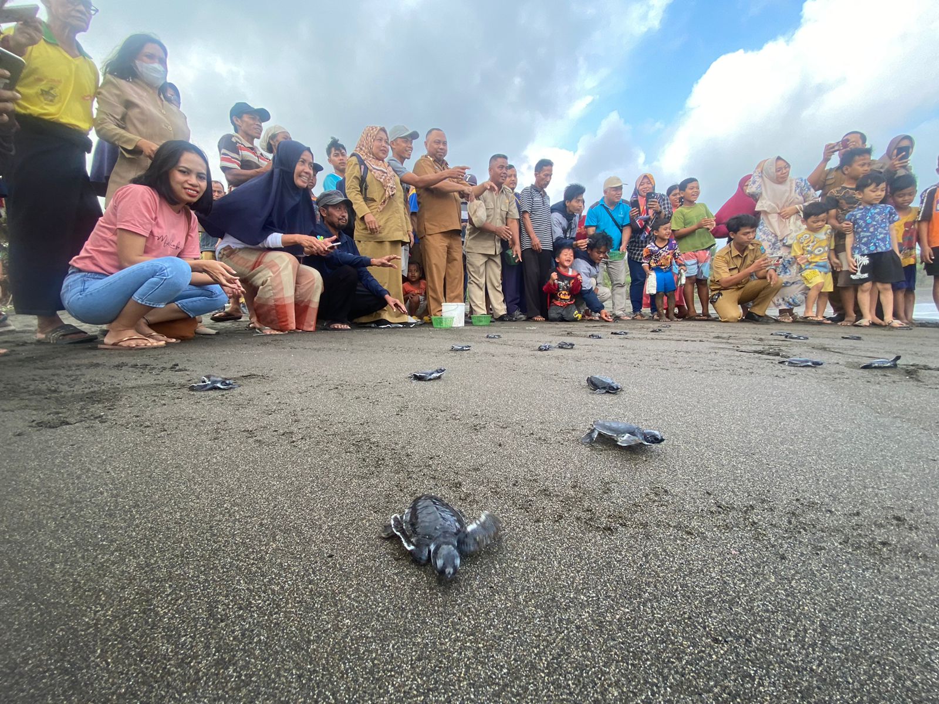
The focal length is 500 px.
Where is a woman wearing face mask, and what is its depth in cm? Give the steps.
Location: (136, 107)
Edges: (106, 203), (142, 34)
Size in the image = √((142 − 106)² + (203 − 34)²) = 173 px
Actual size ≈ 80.5 cm
Distance from the camera = focal length × actual size ÷ size in the image = 500 × 80.5 ÷ 173 = 232.7 cm
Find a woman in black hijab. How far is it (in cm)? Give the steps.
Location: (274, 242)
Edges: (278, 145), (280, 331)
Size in the image = √((280 − 278)² + (331 − 145)²) = 186 px
Actual size ≈ 103.2 cm
Distance from the camera = focal length × actual size ÷ size in the image = 500 × 103.2 ÷ 186 = 277.4 cm
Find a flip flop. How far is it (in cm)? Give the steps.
Location: (129, 347)
Edges: (98, 345), (165, 342)
Size in the image = √((165 − 98)² + (345 − 342)²) = 67 px
Actual size ≈ 28.9 cm
Distance from the camera = focal length × actual size ÷ size in the image = 500 × 28.9 ÷ 67 = 215.7 cm
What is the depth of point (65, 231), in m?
2.326
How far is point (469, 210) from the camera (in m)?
3.647
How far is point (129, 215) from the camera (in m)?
2.070
